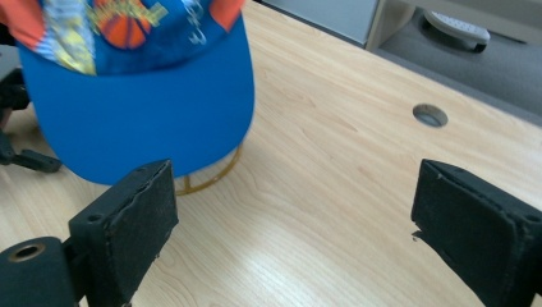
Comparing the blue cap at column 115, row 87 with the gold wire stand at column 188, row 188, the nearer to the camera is the blue cap.
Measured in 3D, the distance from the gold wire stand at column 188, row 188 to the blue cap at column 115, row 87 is 16.6cm.
